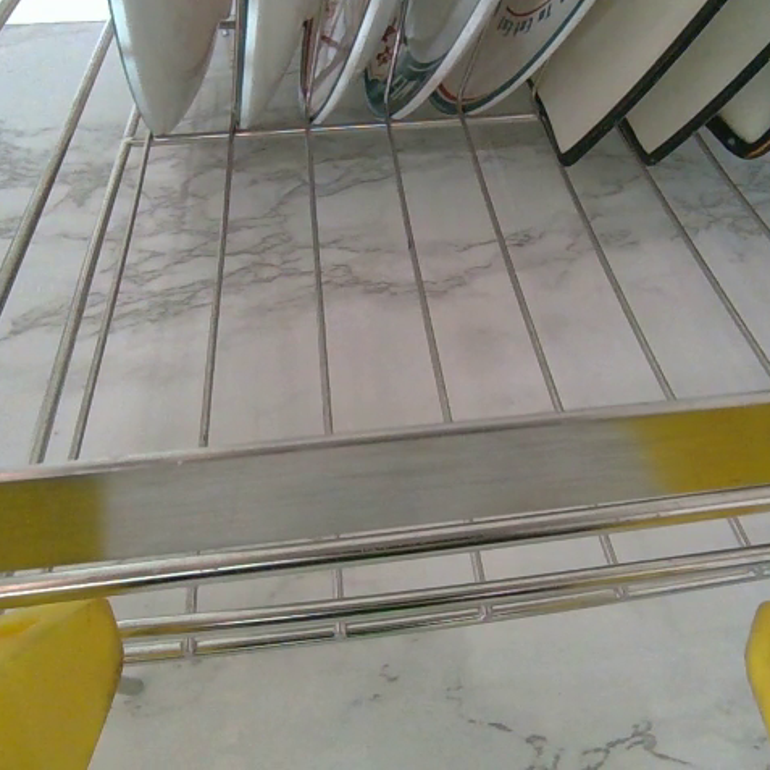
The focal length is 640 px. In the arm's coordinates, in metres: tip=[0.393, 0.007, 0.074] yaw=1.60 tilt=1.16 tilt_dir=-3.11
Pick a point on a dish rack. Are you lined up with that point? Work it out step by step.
Dish rack: at (334, 502)
Going straight down, the gripper lands at: (434, 735)
Offset right in the picture ≈ -0.015 m
Offset up in the picture ≈ 0.013 m
Picture right, in the arm's axes = (cos(yaw), sin(yaw)) = (cos(1.60), sin(1.60)) = (-0.029, 1.000)
Picture up, in the arm's axes = (-sin(yaw), cos(yaw)) = (-1.000, -0.029)
Move = offset right × picture right + offset up × picture up = -0.015 × (-0.029, 1.000) + 0.013 × (-1.000, -0.029) = (-0.013, -0.015) m
Target = tip + move = (0.393, 0.007) + (-0.013, -0.015) = (0.380, -0.008) m
Length of the move = √((-0.013)² + (-0.015)²) = 0.01985 m
Lined up (within 0.02 m)? 0.01985 < 0.02, so yes
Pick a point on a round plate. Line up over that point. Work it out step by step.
Round plate: at (165, 34)
Going straight down, the gripper lands at: (434, 735)
Offset right in the picture ≈ -0.091 m
Offset up in the picture ≈ 0.195 m
Picture right, in the arm's axes = (cos(yaw), sin(yaw)) = (cos(1.60), sin(1.60)) = (-0.029, 1.000)
Picture up, in the arm's axes = (-sin(yaw), cos(yaw)) = (-1.000, -0.029)
Move = offset right × picture right + offset up × picture up = -0.091 × (-0.029, 1.000) + 0.195 × (-1.000, -0.029) = (-0.192, -0.097) m
Target = tip + move = (0.393, 0.007) + (-0.192, -0.097) = (0.201, -0.090) m
Length of the move = √((-0.192)² + (-0.097)²) = 0.215 m
Lined up to begin with (within 0.02 m)? 0.215 ≥ 0.02, so no
